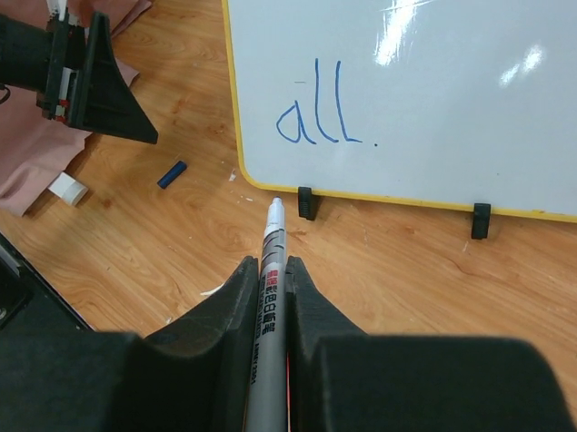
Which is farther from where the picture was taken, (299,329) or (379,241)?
(379,241)

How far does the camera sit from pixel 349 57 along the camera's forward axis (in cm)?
32.0

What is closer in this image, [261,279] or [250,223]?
[261,279]

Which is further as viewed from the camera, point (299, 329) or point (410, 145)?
point (410, 145)

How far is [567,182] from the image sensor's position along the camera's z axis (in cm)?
29.5

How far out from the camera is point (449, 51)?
29.0 centimetres

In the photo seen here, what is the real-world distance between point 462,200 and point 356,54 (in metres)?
0.151

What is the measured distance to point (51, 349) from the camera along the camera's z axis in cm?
3.4

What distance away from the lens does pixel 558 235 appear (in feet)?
1.083

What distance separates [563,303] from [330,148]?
0.229m

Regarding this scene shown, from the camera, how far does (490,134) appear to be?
30.3 cm

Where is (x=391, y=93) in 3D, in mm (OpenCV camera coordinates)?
(84, -100, 319)

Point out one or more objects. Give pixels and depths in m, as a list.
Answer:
- board (500, 107): 0.292 m
- grey marker (269, 280): 0.129 m

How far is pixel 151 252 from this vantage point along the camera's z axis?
1.456 feet

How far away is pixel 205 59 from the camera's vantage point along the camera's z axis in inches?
22.88

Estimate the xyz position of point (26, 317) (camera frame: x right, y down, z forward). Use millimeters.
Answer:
(-301, 116, 446)

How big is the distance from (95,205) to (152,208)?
0.289 ft

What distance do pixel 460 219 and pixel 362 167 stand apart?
0.104 meters
